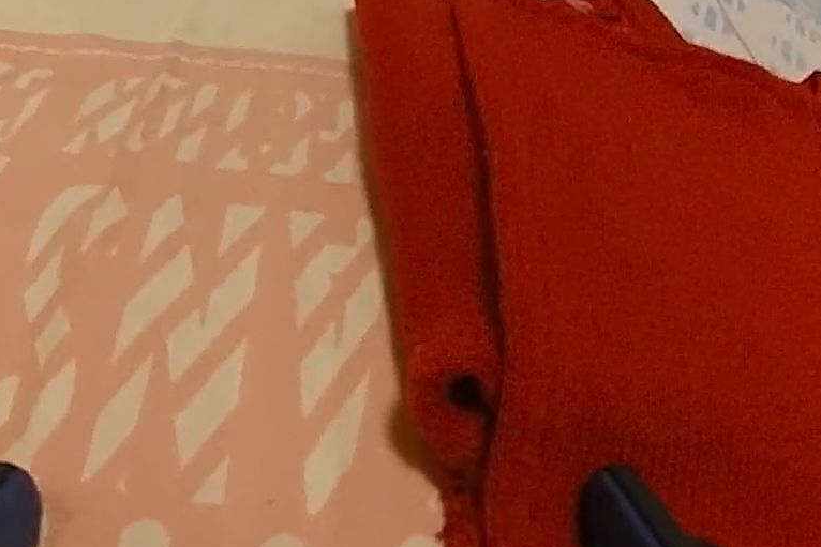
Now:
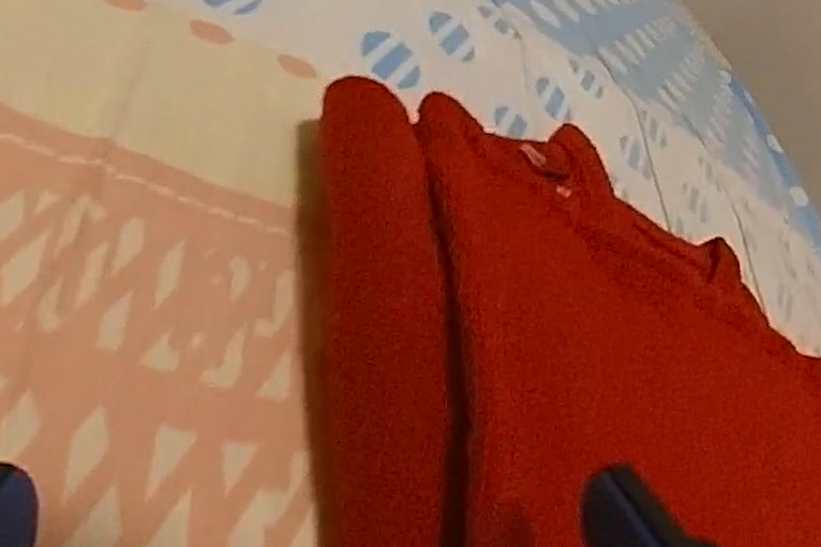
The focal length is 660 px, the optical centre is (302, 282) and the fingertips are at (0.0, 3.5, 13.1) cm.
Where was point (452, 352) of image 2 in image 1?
[484, 133]
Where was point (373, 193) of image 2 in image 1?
[400, 27]
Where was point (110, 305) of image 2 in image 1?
[188, 134]
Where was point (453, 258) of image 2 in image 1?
[483, 67]
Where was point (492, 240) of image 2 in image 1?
[529, 56]
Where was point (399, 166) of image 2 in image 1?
[423, 8]
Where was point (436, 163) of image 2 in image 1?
[462, 4]
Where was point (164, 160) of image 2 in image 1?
[230, 46]
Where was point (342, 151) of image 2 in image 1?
out of view
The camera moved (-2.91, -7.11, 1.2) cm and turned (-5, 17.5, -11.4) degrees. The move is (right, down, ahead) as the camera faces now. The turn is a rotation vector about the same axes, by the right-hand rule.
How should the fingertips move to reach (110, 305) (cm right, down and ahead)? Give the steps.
In image 1: (188, 134)
Lens distortion: small
Corrected for the turn = (188, 134) rotated by (5, -17.5, 11.4) degrees = (0, 9)
Disparity in y = 9 − 305 = -296 px
Pixels from centre = 9 − 282 = -273 px
Depth = (focal length × move down − pixels from centre × move ahead) / disparity = (660 × (-7.11) − (-273) × 1.2) / (-296) = (-4692.6 − (-327.6)) / (-296) = -4365 / (-296) = 14.7 cm
Right of the camera = (x − centre x) × depth / focal length = (110 − 302) × 14.7 / 660 = -4.3 cm
Down from the camera = (y − centre y) × depth / focal length = (305 − 282) × 14.7 / 660 = 0.5 cm
From the fingertips = (right, down, depth) − fingertips = (-4.3, 0.5, 14.7) − (0.0, 3.5, 13.1) = (-4.3, -3.0, 1.6) cm
Would closing now pinch that exact spot? no
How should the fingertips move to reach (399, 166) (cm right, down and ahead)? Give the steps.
In image 1: (423, 8)
Lens distortion: too large to triangulate
Depth ≈ 17.1 cm
Right of the camera = (x − centre x) × depth / focal length = (399 − 302) × 17.1 / 660 = 2.5 cm
Down from the camera = (y − centre y) × depth / focal length = (166 − 282) × 17.1 / 660 = -3.0 cm
From the fingertips = (right, down, depth) − fingertips = (2.5, -3.0, 17.1) − (0.0, 3.5, 13.1) = (2.5, -6.5, 4.0) cm
Would closing now pinch that exact spot? no
